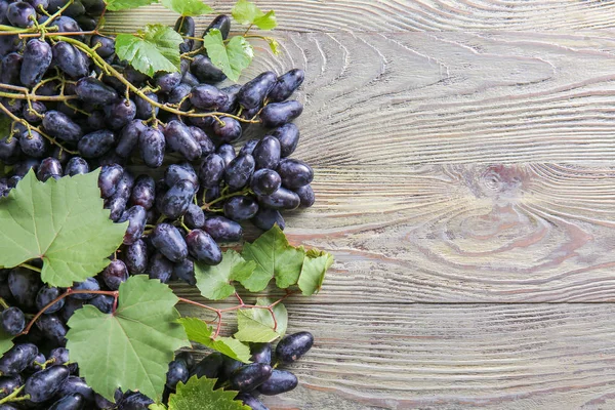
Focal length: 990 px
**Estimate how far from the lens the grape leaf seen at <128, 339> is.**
about 67.4 cm

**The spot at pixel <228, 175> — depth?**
about 73.6 cm

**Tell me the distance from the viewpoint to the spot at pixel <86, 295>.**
about 70.8 cm

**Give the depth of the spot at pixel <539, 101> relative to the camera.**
about 78.9 cm

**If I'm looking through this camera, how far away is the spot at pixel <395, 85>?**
about 78.6 cm

